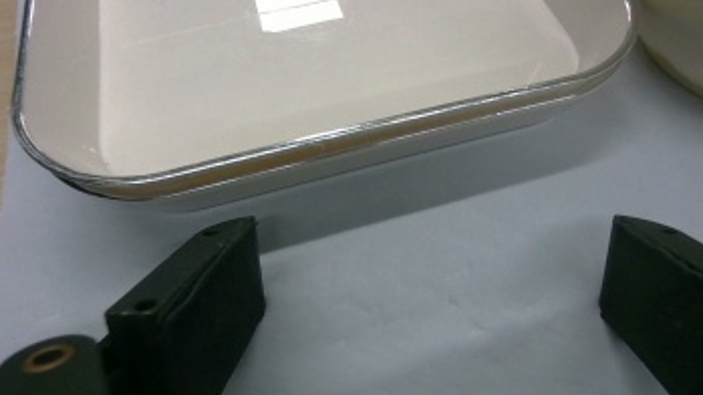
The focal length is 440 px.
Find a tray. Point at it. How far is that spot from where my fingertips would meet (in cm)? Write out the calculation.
Where the fingertips would meet: at (436, 238), depth ≈ 11.4 cm
Tray: at (222, 83), depth ≈ 12.5 cm
Forward = object depth − fingertip depth = 12.5 − 11.4 = 1.1 cm
Right of the fingertips ≈ -6.0 cm
Down from the fingertips ≈ -4.4 cm
Straight-line distance = √(forward² + right² + down²) = √(1.1² + (-6.0)² + (-4.4)²) = 7.5 cm
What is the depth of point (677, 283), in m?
0.07
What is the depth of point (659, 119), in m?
0.13
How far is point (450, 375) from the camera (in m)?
0.10
